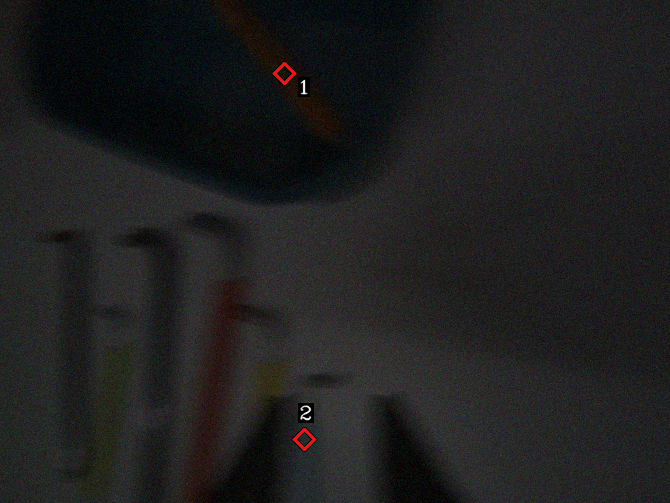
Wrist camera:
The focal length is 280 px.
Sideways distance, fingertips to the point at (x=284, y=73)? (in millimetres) 27 left
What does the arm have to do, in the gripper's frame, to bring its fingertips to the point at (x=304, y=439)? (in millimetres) 14 left / 88 down / 45 forward
